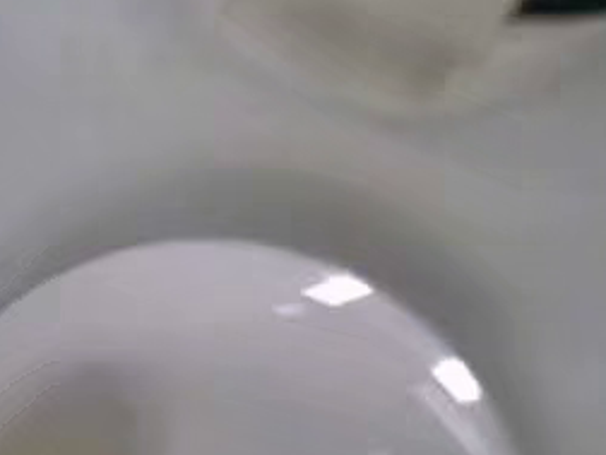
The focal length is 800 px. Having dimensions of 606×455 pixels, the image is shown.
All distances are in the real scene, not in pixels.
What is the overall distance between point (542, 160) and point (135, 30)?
225mm

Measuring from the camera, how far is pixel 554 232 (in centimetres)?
43.9

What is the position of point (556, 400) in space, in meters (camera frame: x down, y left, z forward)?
(0.091, -0.131, 0.422)

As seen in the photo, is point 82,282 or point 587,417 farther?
point 587,417

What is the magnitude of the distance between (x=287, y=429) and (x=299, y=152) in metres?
0.14

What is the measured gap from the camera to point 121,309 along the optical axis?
1.223 feet

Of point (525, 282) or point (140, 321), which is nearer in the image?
point (140, 321)

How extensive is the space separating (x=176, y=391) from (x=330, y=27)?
20.0 cm

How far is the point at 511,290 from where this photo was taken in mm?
429

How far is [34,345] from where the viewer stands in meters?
0.36

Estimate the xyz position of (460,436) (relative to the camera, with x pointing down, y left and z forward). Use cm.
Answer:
(10.4, -7.7, 39.5)

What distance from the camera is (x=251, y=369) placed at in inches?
15.21

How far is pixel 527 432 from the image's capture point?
41.6cm

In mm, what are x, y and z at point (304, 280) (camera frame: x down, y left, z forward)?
(26, 0, 388)

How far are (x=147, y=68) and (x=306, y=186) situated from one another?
10.2 cm

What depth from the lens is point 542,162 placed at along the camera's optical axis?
0.44m

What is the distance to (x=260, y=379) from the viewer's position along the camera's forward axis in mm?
387

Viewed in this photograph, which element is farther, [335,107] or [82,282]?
[335,107]

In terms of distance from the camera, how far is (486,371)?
418mm

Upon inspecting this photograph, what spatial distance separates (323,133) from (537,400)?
17.8cm

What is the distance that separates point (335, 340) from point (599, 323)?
0.482 feet
